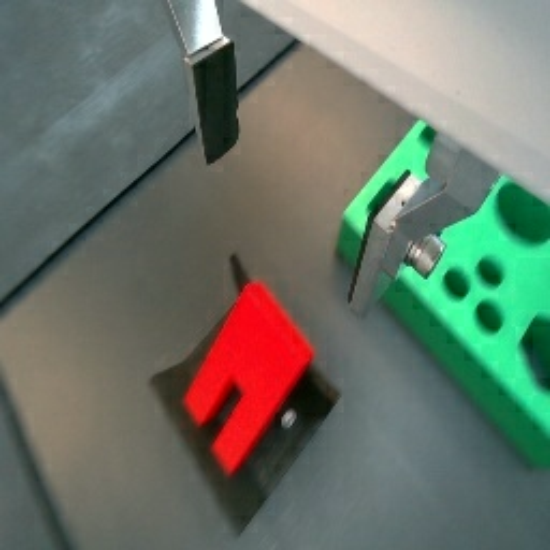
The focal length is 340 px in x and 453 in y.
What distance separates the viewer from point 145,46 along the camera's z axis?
14.79 inches

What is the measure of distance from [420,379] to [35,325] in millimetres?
389

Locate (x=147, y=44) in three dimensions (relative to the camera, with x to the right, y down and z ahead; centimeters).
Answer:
(-13.8, -19.6, 37.6)

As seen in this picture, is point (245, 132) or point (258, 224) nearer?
point (258, 224)

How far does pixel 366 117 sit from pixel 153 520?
0.397m

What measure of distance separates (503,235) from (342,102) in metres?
0.218

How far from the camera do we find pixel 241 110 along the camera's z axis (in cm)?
42.4

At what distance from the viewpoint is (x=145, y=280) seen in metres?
0.357

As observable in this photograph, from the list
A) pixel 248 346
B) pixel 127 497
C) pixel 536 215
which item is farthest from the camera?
pixel 536 215

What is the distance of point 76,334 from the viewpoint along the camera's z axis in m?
0.342

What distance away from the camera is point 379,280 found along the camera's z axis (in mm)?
123

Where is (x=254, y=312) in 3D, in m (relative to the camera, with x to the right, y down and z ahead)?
(-0.011, 0.021, 0.253)

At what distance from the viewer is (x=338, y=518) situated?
0.281 meters

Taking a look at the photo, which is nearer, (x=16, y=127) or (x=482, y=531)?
(x=482, y=531)

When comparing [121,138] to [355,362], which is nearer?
[355,362]

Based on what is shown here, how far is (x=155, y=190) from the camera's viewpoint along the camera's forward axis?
39.3 centimetres

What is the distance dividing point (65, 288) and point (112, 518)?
184 mm

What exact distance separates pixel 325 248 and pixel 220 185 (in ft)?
0.439

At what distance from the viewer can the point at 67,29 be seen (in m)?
0.344

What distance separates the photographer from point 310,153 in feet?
1.309

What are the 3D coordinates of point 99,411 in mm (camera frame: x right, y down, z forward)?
(-161, 98, 317)

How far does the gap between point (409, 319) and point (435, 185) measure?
24.2 cm

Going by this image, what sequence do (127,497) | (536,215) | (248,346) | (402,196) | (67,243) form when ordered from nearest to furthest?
(402,196), (248,346), (127,497), (536,215), (67,243)
